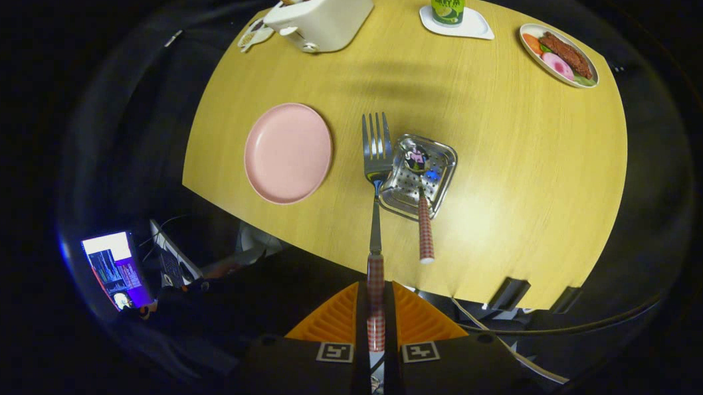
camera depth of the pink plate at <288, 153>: 401 mm
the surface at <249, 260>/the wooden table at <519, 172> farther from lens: The surface at <249, 260>
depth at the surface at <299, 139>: 388 mm
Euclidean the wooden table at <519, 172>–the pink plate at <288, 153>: 408 mm
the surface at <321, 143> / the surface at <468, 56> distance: 330 mm
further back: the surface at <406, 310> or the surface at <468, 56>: The surface at <468, 56>
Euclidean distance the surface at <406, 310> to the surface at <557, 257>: 364 mm
